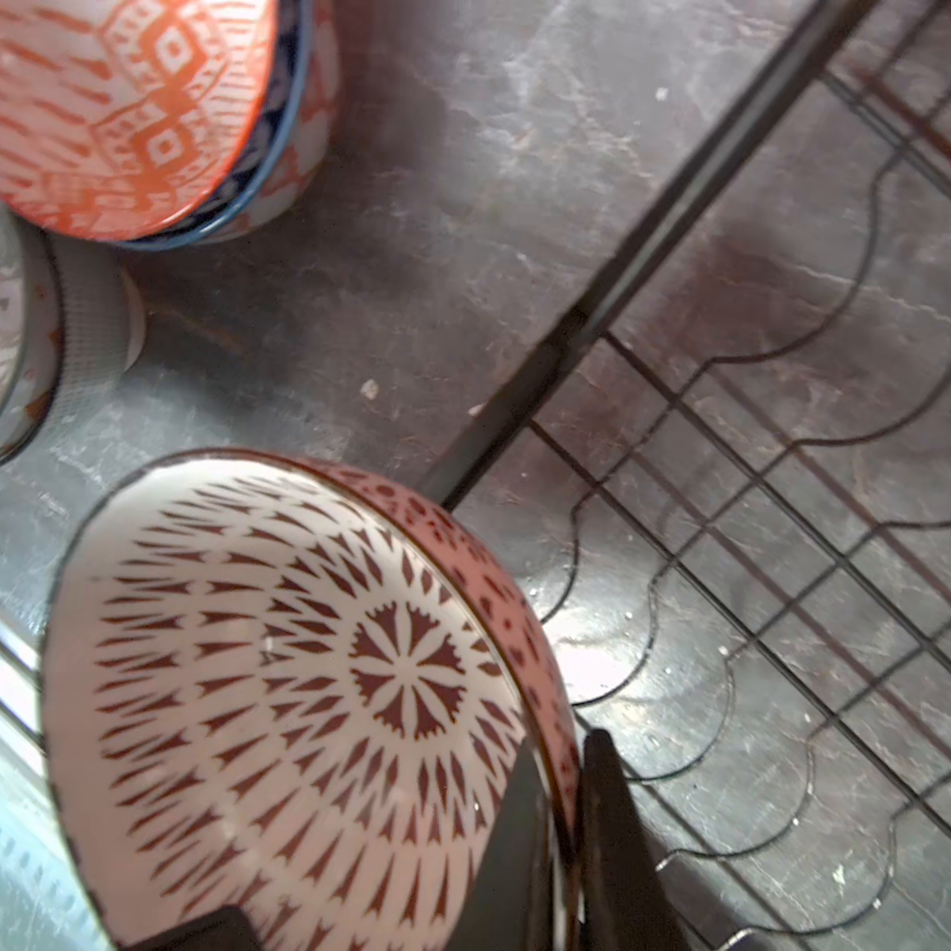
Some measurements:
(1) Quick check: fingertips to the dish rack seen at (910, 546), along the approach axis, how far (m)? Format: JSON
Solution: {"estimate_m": 0.089}
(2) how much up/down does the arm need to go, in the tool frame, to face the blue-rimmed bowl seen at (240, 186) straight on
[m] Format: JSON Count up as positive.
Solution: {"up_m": 0.085}
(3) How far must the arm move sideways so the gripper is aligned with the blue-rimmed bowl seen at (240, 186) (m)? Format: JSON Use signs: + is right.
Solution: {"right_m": -0.088}
